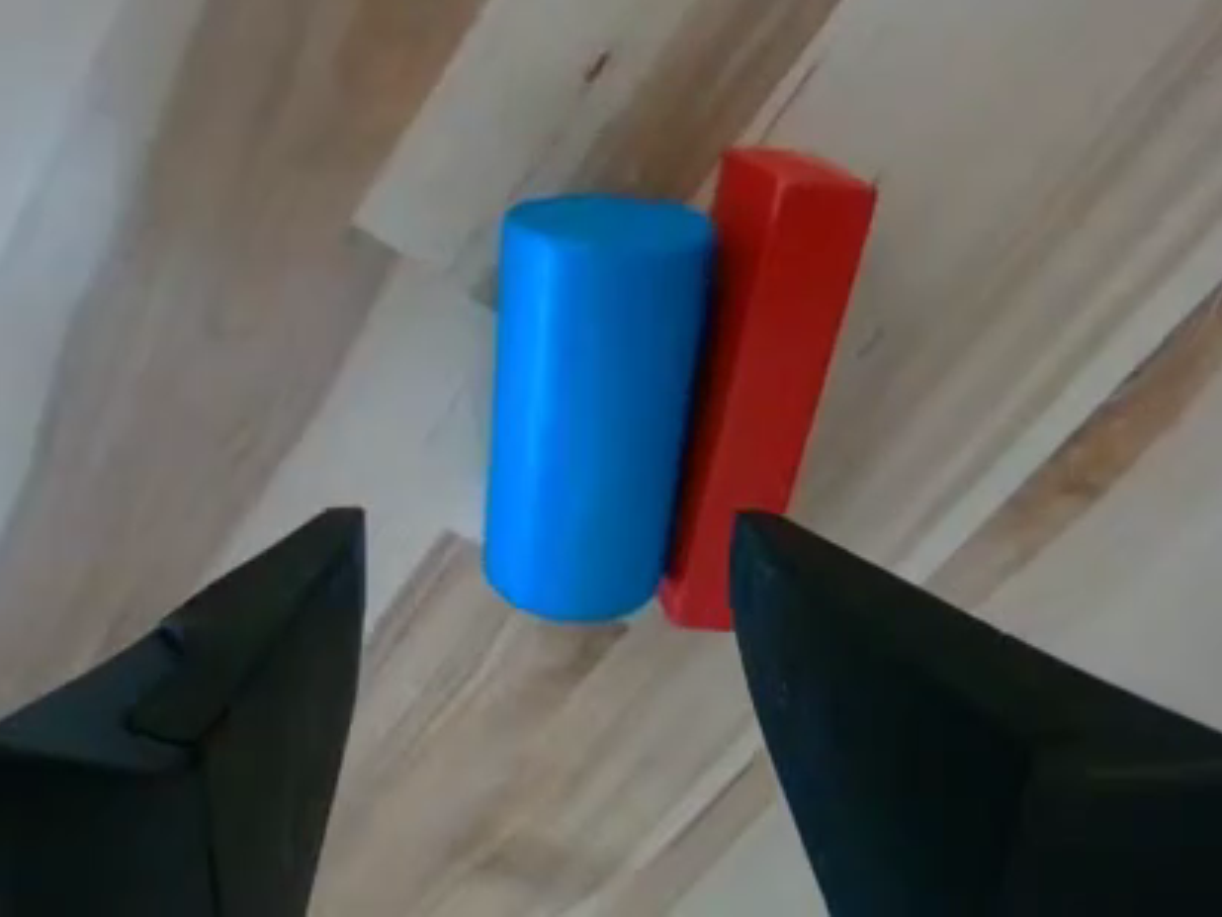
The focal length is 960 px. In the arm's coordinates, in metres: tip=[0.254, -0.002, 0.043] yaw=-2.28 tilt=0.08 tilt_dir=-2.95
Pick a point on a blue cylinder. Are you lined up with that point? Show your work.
Blue cylinder: at (603, 277)
Spot straight below the gripper: (528, 425)
Gap right in the picture ≈ 0.010 m
Gap up in the picture ≈ 0.024 m
Picture right, in the arm's axes = (cos(yaw), sin(yaw)) = (cos(-2.28), sin(-2.28)) = (-0.651, -0.759)
Picture up, in the arm's axes = (-sin(yaw), cos(yaw)) = (0.759, -0.651)
Move = gap right * picture right + gap up * picture up = 0.010 * (-0.651, -0.759) + 0.024 * (0.759, -0.651) = (0.012, -0.023) m
New position = tip + move = (0.254, -0.002) + (0.012, -0.023) = (0.266, -0.025) m
Length of the move = sqrt(0.012^2 + (-0.023)^2) = 0.026 m
Lined up (within 0.02 m)? 0.026 >= 0.02, so no
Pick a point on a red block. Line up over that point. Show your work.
Red block: at (796, 206)
Spot straight below the gripper: (528, 425)
Gap right in the picture ≈ 0.036 m
Gap up in the picture ≈ 0.033 m
Picture right, in the arm's axes = (cos(yaw), sin(yaw)) = (cos(-2.28), sin(-2.28)) = (-0.651, -0.759)
Picture up, in the arm's axes = (-sin(yaw), cos(yaw)) = (0.759, -0.651)
Move = gap right * picture right + gap up * picture up = 0.036 * (-0.651, -0.759) + 0.033 * (0.759, -0.651) = (0.002, -0.049) m
New position = tip + move = (0.254, -0.002) + (0.002, -0.049) = (0.256, -0.051) m
Length of the move = sqrt(0.002^2 + (-0.049)^2) = 0.049 m
Lined up before the move (within 0.02 m)? 0.049 >= 0.02, so no
